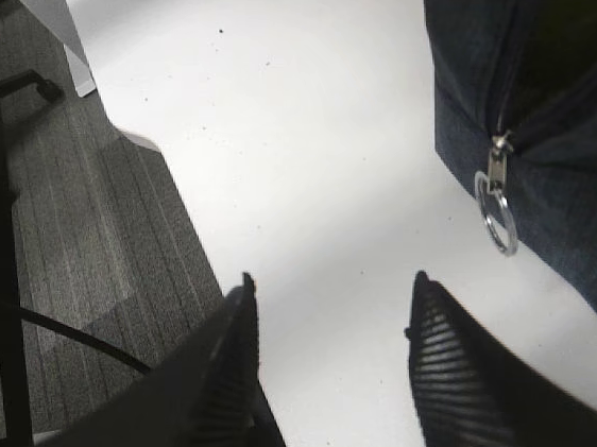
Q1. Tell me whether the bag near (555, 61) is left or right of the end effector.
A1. right

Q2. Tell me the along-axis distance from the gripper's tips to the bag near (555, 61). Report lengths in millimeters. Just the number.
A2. 42

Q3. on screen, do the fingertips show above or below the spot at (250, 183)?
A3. below

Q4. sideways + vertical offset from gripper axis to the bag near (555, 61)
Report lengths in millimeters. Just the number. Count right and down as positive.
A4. 61, -50

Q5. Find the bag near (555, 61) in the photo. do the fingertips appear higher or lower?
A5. lower

